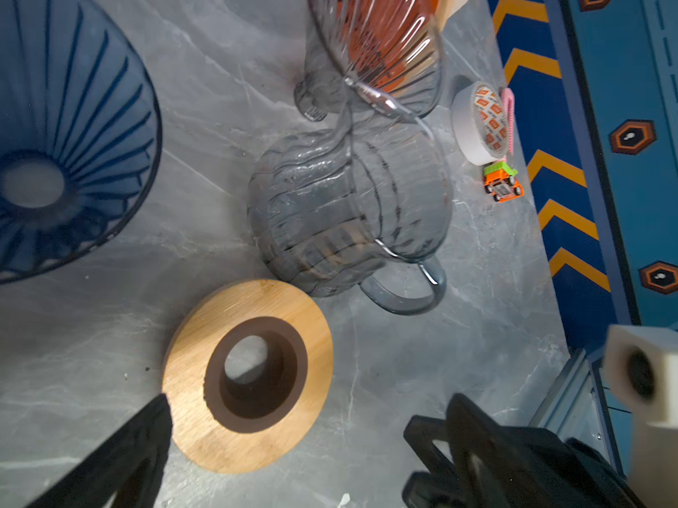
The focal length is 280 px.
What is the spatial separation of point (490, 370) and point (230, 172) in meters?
0.357

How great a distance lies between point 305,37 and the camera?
0.235 m

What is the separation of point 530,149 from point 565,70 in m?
0.113

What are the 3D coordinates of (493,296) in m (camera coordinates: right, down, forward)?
(0.192, 0.050, 0.384)

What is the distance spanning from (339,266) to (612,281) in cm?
56.1

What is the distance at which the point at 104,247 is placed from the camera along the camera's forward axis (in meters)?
0.140

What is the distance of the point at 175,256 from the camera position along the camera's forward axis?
0.530 ft

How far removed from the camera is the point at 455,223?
1.140ft

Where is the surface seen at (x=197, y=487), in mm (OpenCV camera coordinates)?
(-83, 128, 162)

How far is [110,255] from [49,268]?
0.080m

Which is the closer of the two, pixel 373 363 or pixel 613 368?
pixel 613 368

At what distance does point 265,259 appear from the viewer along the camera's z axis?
18.3 centimetres

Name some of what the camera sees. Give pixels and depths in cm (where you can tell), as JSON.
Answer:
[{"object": "blue dripper", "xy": [24, 176], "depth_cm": 12.0}, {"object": "tape roll", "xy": [480, 125]}]

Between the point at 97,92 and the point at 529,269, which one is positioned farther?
the point at 529,269

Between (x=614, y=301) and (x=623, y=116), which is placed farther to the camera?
(x=614, y=301)

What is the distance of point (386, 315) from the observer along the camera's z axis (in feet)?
0.867

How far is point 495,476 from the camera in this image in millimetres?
80

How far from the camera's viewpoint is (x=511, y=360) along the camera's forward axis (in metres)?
0.397
